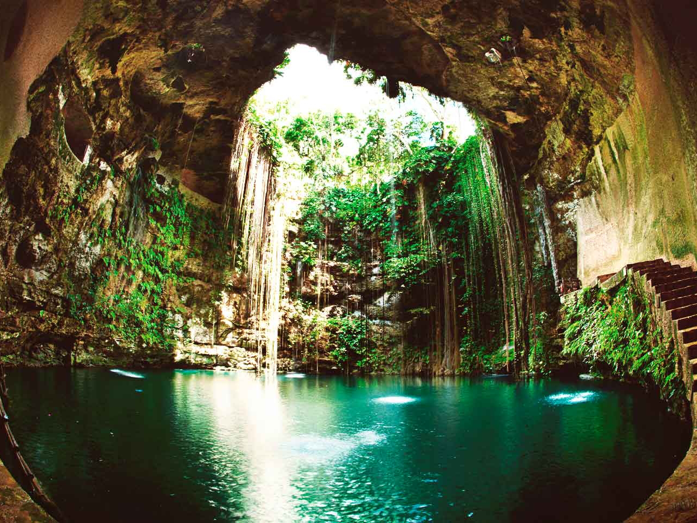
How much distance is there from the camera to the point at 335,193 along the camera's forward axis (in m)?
16.4

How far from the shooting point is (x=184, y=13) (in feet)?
23.0

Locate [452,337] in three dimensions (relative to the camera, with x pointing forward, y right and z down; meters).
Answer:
(13.16, 3.00, 2.20)

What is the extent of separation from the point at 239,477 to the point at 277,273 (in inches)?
442

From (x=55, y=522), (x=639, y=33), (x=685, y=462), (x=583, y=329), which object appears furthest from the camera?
(x=583, y=329)

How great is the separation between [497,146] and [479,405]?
636cm

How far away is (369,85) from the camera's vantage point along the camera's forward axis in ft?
32.1

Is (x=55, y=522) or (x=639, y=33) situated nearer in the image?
(x=55, y=522)

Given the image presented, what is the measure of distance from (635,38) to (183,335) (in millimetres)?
11004

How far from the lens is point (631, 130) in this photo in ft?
22.0

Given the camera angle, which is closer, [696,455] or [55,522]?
[55,522]

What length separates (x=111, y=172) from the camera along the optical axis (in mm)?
9618

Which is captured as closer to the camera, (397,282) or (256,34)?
(256,34)

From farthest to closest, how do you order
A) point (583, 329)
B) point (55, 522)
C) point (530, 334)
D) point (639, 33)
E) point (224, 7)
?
point (530, 334) → point (583, 329) → point (224, 7) → point (639, 33) → point (55, 522)

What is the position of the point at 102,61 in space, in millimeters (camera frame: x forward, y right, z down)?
(7237, -3872, -3149)

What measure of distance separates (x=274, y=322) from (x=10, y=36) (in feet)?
33.4

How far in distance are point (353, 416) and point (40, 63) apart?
18.3 feet

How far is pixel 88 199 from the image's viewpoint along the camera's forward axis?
9112 millimetres

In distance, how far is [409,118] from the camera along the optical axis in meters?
15.4

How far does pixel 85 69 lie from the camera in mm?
7047

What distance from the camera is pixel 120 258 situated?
10362mm

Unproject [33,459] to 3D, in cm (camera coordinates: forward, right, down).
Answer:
(305, -208, 131)

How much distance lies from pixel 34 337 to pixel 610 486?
9.09 metres
